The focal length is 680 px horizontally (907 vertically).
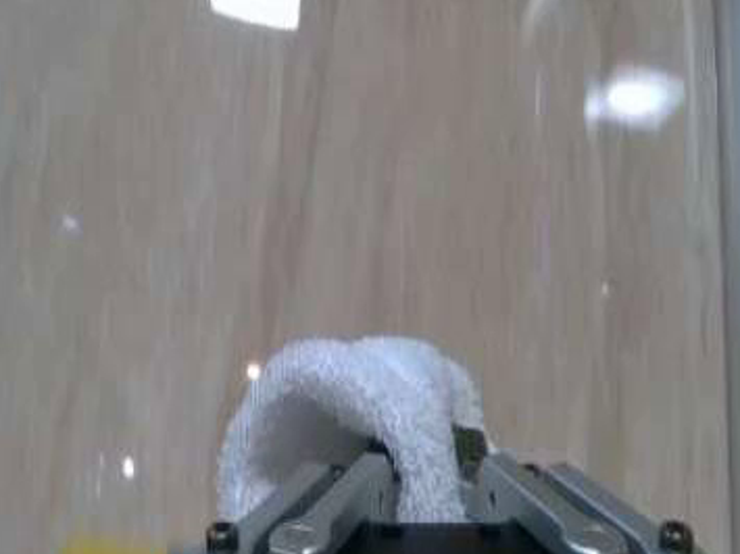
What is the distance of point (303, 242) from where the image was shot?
38.5 centimetres

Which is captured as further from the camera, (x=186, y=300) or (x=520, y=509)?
(x=186, y=300)

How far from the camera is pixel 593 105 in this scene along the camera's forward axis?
42.3 centimetres

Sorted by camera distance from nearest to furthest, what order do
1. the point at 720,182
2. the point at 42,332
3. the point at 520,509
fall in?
1. the point at 520,509
2. the point at 42,332
3. the point at 720,182

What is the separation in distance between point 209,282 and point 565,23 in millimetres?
257

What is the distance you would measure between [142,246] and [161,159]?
39mm

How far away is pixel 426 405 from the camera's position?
0.182 metres

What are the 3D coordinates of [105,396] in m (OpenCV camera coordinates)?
(-0.138, 0.046, 0.358)

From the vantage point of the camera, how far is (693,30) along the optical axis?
1.458 feet

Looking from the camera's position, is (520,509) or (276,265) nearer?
(520,509)

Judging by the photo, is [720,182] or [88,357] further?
[720,182]

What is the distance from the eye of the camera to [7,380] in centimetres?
35.4

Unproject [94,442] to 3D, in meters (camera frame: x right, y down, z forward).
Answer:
(-0.140, 0.063, 0.352)

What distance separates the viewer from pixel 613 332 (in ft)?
1.301

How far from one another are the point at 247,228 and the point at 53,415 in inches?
4.81

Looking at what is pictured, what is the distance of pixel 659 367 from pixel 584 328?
0.159ft

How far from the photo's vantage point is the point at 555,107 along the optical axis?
419mm

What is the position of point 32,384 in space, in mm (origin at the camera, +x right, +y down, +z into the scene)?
(-174, 41, 355)

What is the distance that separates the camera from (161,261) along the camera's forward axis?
374 mm

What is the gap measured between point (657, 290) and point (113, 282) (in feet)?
1.031

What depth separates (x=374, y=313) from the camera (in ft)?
1.254

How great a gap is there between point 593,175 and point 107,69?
0.292 m

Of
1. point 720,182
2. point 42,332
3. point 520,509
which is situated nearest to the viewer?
point 520,509
